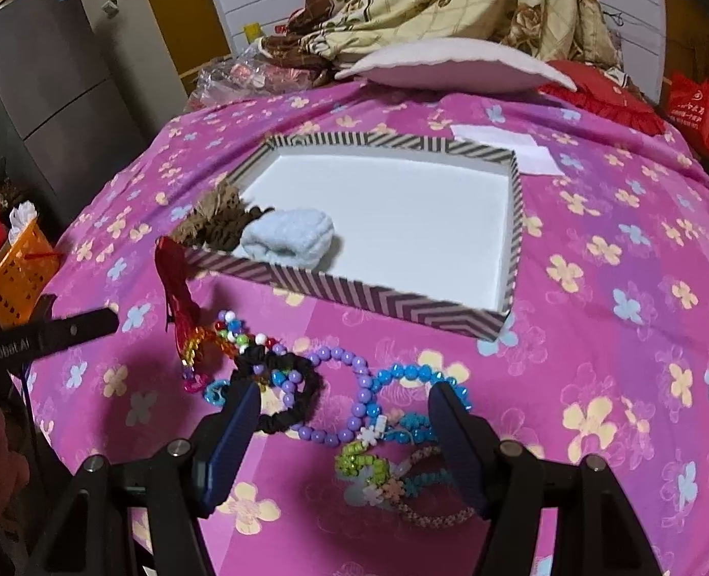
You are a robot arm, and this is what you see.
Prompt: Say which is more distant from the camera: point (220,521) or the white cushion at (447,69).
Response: the white cushion at (447,69)

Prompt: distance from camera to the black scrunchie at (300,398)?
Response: 18.5 cm

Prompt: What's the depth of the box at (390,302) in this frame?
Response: 21.2 cm

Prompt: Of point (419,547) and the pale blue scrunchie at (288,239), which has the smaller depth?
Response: point (419,547)

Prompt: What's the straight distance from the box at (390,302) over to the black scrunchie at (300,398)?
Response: 8.7 cm

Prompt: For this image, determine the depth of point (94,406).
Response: 21.5 cm

